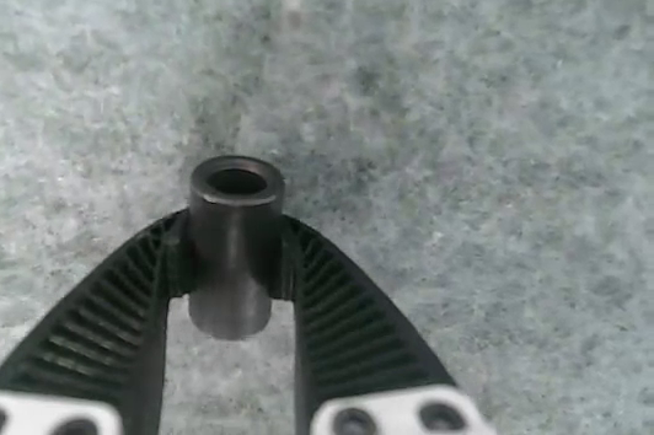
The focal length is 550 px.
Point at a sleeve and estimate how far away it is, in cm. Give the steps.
Pixel: (232, 257)
Edge pixels: (230, 339), (234, 156)
Apparent span = √((234 - 230)² + (339 - 156)²) = 183 px
Real span ≈ 3.9 cm
Depth = focal length × real span / apparent span = 550 × 3.9 / 183 = 11.7 cm
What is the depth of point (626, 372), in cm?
14.3
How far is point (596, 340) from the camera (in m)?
0.140
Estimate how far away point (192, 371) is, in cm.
14.1
